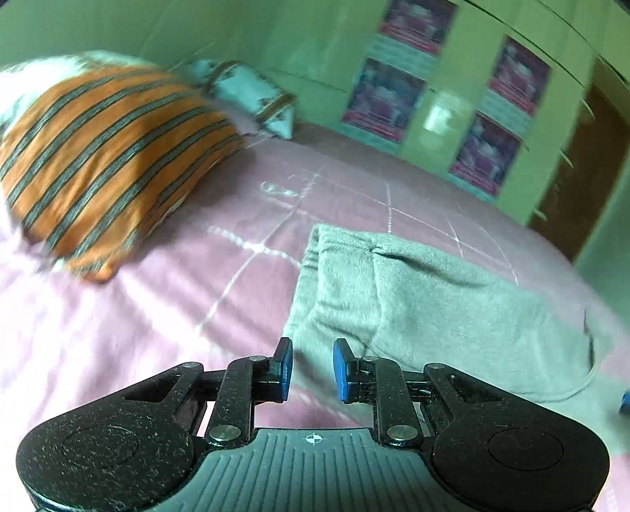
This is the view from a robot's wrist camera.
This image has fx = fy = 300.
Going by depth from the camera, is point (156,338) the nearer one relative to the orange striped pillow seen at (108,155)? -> Yes.
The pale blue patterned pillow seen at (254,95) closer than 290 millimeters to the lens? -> No.
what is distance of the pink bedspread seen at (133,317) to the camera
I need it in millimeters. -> It's about 183 millimeters away.
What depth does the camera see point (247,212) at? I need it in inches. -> About 14.5 inches.
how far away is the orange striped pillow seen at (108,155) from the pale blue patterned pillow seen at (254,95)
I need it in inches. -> 24.2 inches
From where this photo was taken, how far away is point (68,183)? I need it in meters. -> Looks like 0.183 meters.
